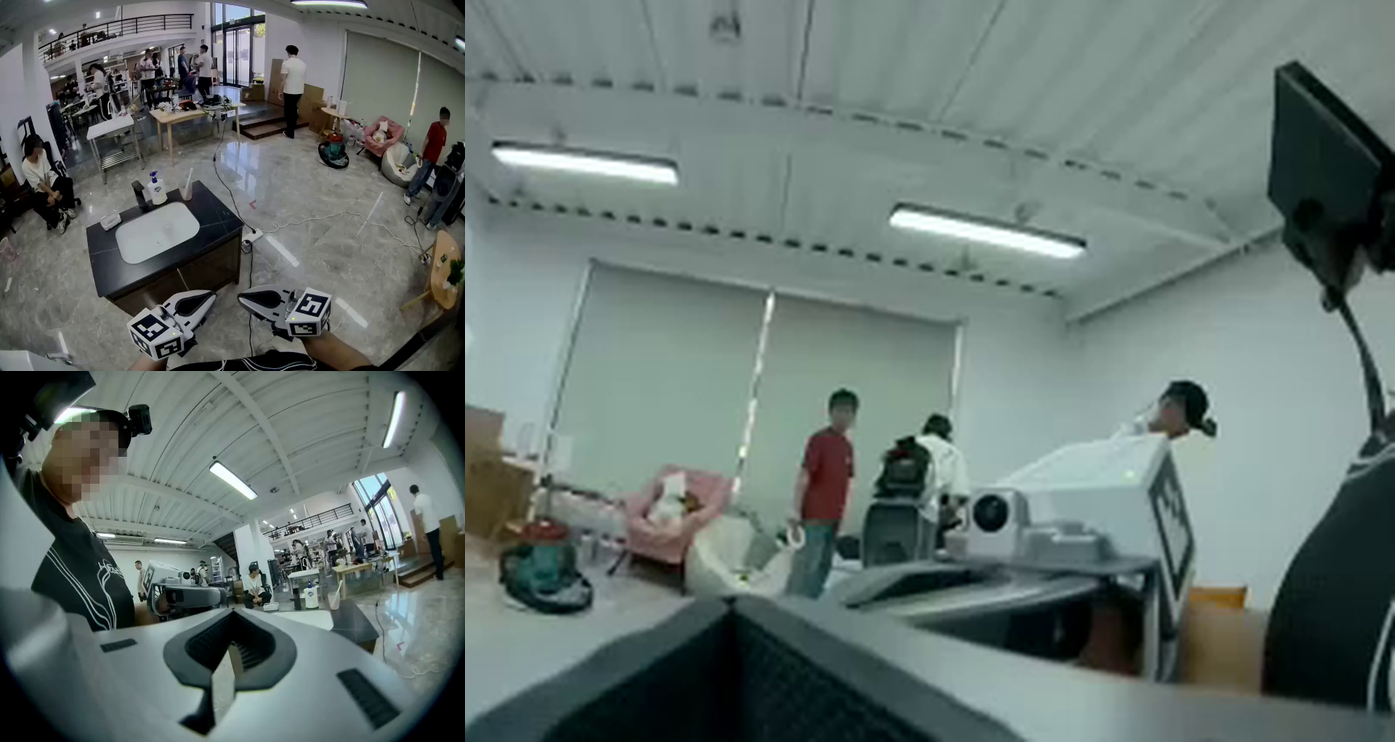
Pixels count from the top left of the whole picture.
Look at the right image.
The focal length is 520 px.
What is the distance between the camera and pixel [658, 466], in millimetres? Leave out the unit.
3661
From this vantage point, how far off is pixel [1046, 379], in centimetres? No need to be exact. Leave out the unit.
470
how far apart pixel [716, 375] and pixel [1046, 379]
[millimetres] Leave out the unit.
2784
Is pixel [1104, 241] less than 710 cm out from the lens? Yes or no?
Yes.
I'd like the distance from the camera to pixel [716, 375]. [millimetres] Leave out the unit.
3896
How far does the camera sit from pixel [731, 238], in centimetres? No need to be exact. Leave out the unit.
393
